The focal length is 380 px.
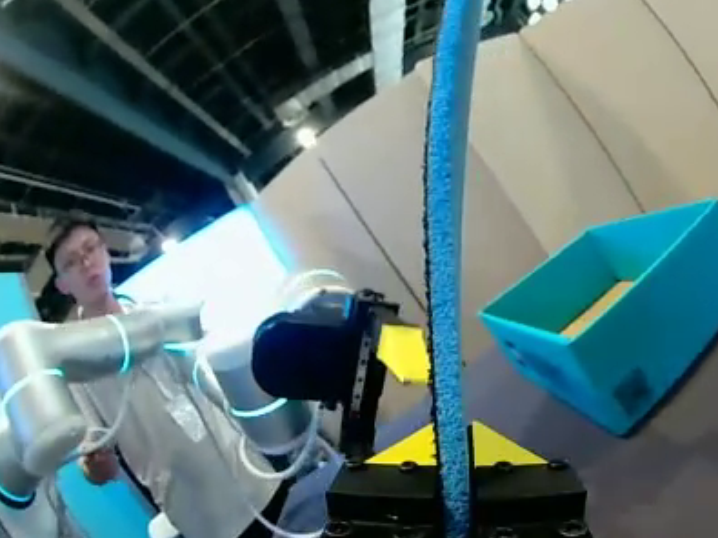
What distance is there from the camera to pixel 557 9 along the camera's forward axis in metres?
1.679

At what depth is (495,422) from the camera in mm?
557

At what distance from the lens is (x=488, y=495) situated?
0.217ft

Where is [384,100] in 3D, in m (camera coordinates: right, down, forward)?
(0.095, -0.870, 1.860)

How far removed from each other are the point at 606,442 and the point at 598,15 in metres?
2.353

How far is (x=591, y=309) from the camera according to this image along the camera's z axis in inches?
25.53

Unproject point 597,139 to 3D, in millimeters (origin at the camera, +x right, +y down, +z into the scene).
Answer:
(1342, -793, 1830)

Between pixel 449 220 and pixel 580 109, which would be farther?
pixel 580 109

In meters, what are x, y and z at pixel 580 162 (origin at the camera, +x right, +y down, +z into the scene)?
(1.187, -0.611, 1.795)

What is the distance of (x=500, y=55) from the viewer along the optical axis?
6.004 feet

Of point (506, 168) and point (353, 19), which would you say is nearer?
point (506, 168)

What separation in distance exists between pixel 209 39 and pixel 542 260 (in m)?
4.586

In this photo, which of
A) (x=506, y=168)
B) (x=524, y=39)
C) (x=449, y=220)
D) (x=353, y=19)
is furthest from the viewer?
(x=353, y=19)

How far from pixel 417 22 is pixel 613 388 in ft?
21.134

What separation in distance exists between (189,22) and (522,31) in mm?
3751

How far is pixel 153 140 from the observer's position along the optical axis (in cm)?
449.2

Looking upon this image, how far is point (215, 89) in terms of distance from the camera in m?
4.805

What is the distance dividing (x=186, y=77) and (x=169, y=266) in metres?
3.726

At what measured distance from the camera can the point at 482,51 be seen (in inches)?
71.48

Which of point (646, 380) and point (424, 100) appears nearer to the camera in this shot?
point (646, 380)

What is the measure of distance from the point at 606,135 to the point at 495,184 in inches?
33.35

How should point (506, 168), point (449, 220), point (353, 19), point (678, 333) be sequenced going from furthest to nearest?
point (353, 19), point (506, 168), point (678, 333), point (449, 220)

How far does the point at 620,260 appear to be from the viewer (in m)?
0.612
